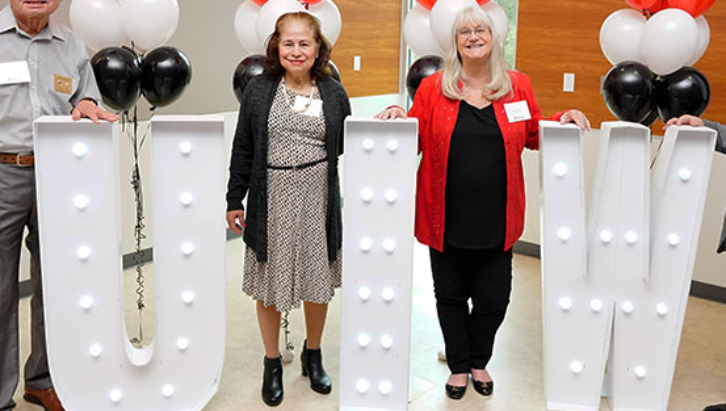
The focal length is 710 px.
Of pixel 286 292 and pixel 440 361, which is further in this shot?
pixel 440 361

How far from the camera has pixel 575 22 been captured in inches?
176

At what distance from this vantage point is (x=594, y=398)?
287 cm

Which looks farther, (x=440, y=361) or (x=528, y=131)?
(x=440, y=361)

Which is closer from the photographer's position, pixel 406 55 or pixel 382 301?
pixel 382 301

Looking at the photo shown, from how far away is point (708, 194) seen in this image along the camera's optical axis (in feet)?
13.7

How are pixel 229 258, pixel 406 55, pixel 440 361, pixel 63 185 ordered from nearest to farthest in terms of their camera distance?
pixel 63 185 < pixel 440 361 < pixel 229 258 < pixel 406 55

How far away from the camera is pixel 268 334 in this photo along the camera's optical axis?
2.89 meters

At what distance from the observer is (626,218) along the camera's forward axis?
2730mm

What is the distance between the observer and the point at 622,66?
2.85 meters

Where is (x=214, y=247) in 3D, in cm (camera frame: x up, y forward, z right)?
(-15, 267, -55)

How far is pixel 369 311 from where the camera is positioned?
9.10ft

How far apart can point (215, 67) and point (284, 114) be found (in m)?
2.29

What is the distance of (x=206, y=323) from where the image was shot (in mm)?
2741

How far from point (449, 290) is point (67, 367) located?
4.78ft

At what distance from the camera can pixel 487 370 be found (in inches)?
125

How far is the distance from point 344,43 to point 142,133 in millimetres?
1821

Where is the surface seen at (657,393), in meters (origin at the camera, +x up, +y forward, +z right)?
(-0.74, 2.84, 1.16)

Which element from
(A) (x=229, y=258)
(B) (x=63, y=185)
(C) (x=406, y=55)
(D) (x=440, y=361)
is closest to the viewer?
(B) (x=63, y=185)

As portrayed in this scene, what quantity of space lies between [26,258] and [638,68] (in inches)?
129

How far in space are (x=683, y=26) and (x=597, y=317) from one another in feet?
4.01

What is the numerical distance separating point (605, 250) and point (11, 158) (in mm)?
2196

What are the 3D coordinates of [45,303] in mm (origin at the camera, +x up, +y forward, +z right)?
(-344, 2561, -1117)
